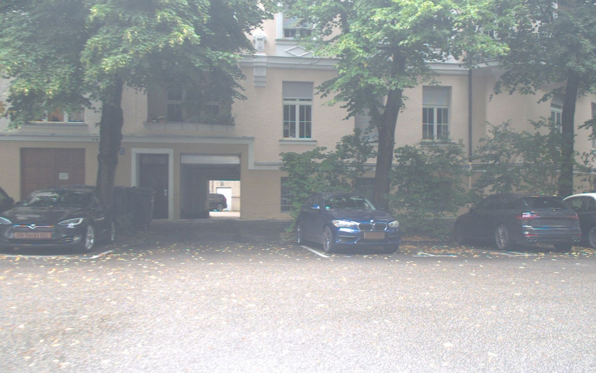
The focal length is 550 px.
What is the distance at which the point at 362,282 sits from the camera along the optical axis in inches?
333

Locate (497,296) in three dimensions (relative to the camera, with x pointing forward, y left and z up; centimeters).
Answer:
(750, -270, -141)

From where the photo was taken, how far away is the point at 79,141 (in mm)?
22140

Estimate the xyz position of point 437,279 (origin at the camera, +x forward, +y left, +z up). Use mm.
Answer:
(8765, -2202, -1395)

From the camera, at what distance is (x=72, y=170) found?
73.3 ft

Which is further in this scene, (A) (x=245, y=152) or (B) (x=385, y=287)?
(A) (x=245, y=152)

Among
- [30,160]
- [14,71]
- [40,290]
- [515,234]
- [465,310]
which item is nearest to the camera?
[465,310]

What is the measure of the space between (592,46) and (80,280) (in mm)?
13694

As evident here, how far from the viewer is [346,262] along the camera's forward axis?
10.9m

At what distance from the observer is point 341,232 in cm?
1245

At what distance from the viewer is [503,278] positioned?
8.89m

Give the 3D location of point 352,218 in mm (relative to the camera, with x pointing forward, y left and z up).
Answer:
(12614, -1242, -689)

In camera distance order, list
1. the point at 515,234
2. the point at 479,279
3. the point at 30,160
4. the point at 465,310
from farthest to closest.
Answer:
the point at 30,160, the point at 515,234, the point at 479,279, the point at 465,310

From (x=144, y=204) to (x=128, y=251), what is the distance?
527cm

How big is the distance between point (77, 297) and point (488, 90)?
55.3 feet

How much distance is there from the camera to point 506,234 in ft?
46.0

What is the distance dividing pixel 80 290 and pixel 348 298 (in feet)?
12.3

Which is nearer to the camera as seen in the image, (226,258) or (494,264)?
(494,264)

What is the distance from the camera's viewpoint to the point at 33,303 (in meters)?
6.89

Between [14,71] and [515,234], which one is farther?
[515,234]

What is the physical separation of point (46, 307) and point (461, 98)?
21039 mm

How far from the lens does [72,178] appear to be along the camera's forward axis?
2235 cm

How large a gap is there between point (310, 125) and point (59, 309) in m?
18.3
